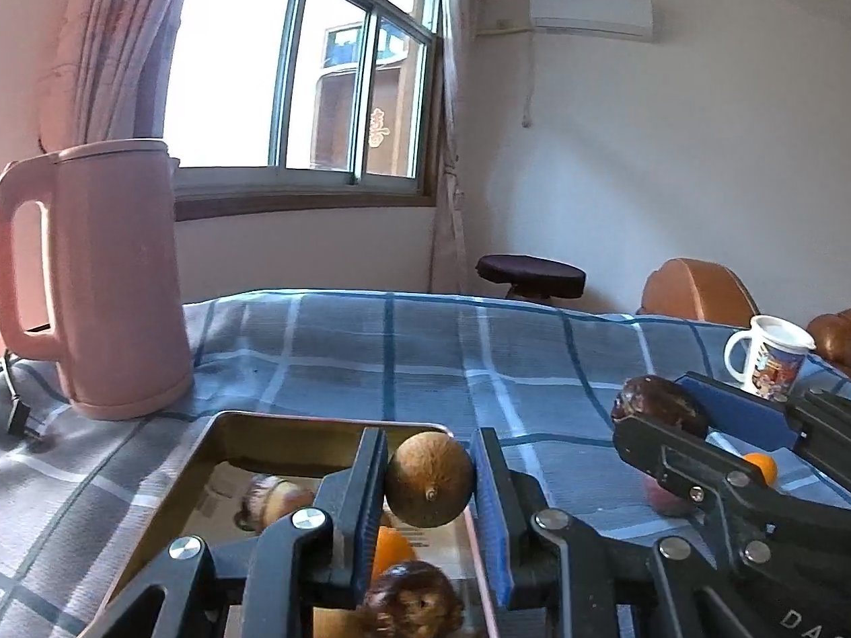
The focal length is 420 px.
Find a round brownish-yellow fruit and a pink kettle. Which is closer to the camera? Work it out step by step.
Round brownish-yellow fruit: at (429, 472), depth ~ 10.4 cm
Pink kettle: at (116, 338), depth ~ 26.8 cm
Compare the depths: 10.4 < 26.8
Closer: round brownish-yellow fruit
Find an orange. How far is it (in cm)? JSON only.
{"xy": [392, 547], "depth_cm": 17.3}
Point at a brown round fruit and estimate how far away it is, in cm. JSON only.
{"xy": [411, 608], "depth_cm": 13.7}
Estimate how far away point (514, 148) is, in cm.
246.2
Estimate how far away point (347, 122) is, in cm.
174.4
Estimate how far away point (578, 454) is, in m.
0.298
